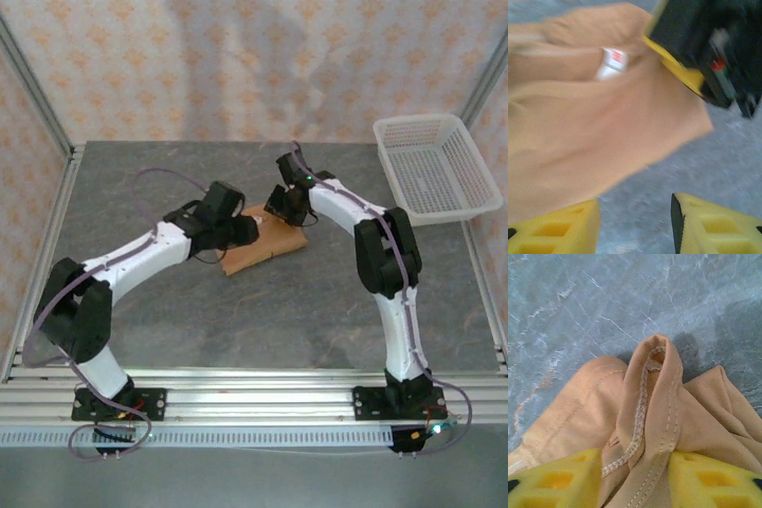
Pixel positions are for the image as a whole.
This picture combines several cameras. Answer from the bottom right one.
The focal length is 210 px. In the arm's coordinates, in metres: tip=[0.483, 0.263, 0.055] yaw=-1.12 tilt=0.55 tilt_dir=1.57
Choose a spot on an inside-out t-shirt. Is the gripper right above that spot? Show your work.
Inside-out t-shirt: at (589, 407)
Spot straight below the gripper: (635, 457)
Offset right in the picture ≈ -0.032 m
Offset up in the picture ≈ 0.016 m
Picture right, in the arm's axes = (cos(yaw), sin(yaw)) = (cos(-1.12), sin(-1.12)) = (0.436, -0.900)
Picture up, in the arm's axes = (-sin(yaw), cos(yaw)) = (0.900, 0.436)
Move = offset right × picture right + offset up × picture up = -0.032 × (0.436, -0.900) + 0.016 × (0.900, 0.436) = (0.000, 0.036) m
New position = tip + move = (0.483, 0.263) + (0.000, 0.036) = (0.483, 0.299) m
Length of the move = √(0.000² + 0.036²) = 0.036 m
Lined up (within 0.02 m)? 0.036 ≥ 0.02, so no
